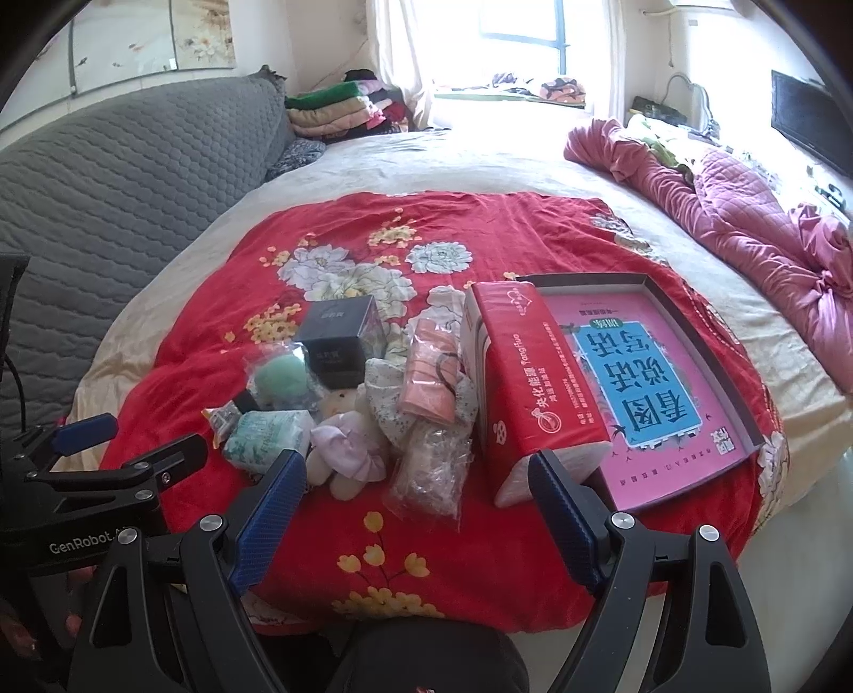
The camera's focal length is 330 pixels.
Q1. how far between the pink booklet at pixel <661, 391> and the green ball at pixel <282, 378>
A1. 393 millimetres.

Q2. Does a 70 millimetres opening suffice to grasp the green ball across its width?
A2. Yes.

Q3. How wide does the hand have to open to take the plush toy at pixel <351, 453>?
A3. 63 millimetres.

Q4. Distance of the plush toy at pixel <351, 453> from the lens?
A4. 246 millimetres.

